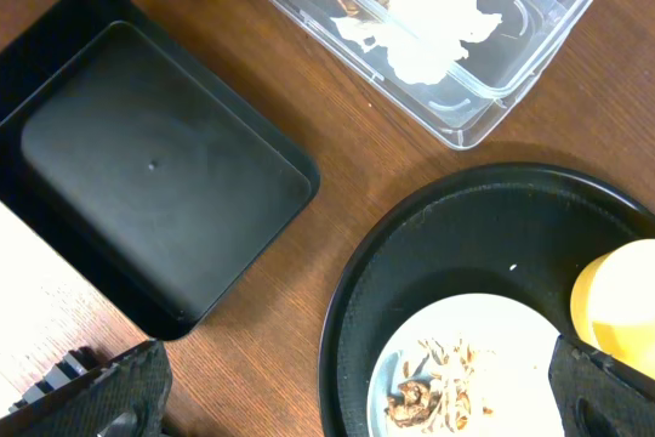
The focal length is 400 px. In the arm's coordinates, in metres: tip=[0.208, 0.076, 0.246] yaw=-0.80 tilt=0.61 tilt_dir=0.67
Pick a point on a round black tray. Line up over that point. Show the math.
Round black tray: at (501, 230)
Going straight down, the gripper lands at: (341, 301)
Gap right in the image: about 0.147 m
Gap up in the image: about 0.065 m
Image right, in the arm's axes = (cos(yaw), sin(yaw)) = (cos(-0.80), sin(-0.80)) = (0.697, -0.717)
Image up, in the arm's axes = (-sin(yaw), cos(yaw)) = (0.717, 0.697)
Move = gap right * image right + gap up * image up = 0.147 * (0.697, -0.717) + 0.065 * (0.717, 0.697) = (0.149, -0.060) m
Target = tip + move = (0.208, 0.076) + (0.149, -0.060) = (0.357, 0.016) m
Distance to move = sqrt(0.149^2 + (-0.060)^2) = 0.161 m
Already lined up (within 0.02 m)? 0.161 >= 0.02, so no
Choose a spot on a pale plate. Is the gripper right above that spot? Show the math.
Pale plate: at (501, 325)
Going straight down, the gripper lands at: (341, 301)
Gap right in the image: about 0.140 m
Gap up in the image: about -0.021 m
Image right, in the arm's axes = (cos(yaw), sin(yaw)) = (cos(-0.80), sin(-0.80)) = (0.697, -0.717)
Image up, in the arm's axes = (-sin(yaw), cos(yaw)) = (0.717, 0.697)
Move = gap right * image right + gap up * image up = 0.140 * (0.697, -0.717) + (-0.021) * (0.717, 0.697) = (0.083, -0.115) m
Target = tip + move = (0.208, 0.076) + (0.083, -0.115) = (0.291, -0.039) m
Distance to move = sqrt(0.083^2 + (-0.115)^2) = 0.142 m
Lined up (within 0.02 m)? 0.142 >= 0.02, so no
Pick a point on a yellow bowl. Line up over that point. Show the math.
Yellow bowl: at (649, 304)
Going straight down, the gripper lands at: (341, 301)
Gap right in the image: about 0.277 m
Gap up in the image: about -0.002 m
Image right, in the arm's axes = (cos(yaw), sin(yaw)) = (cos(-0.80), sin(-0.80)) = (0.697, -0.717)
Image up, in the arm's axes = (-sin(yaw), cos(yaw)) = (0.717, 0.697)
Move = gap right * image right + gap up * image up = 0.277 * (0.697, -0.717) + (-0.002) * (0.717, 0.697) = (0.192, -0.200) m
Target = tip + move = (0.208, 0.076) + (0.192, -0.200) = (0.400, -0.124) m
Distance to move = sqrt(0.192^2 + (-0.200)^2) = 0.277 m
Already lined up (within 0.02 m)? 0.277 >= 0.02, so no
